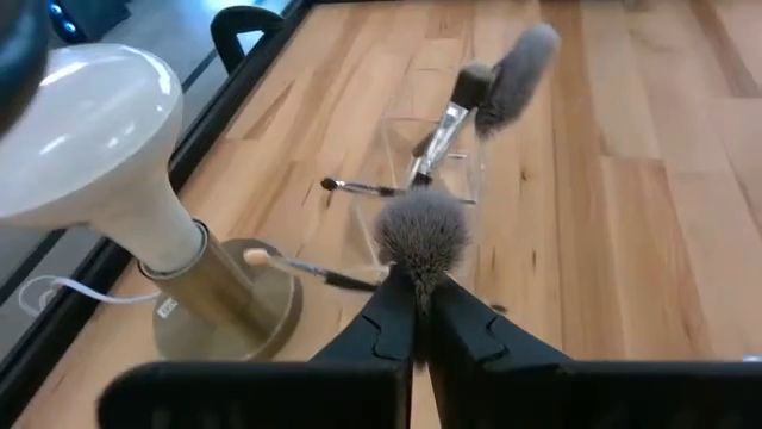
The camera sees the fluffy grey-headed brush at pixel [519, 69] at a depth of 18.3 cm.
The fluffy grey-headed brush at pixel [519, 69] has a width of 2.3 cm.
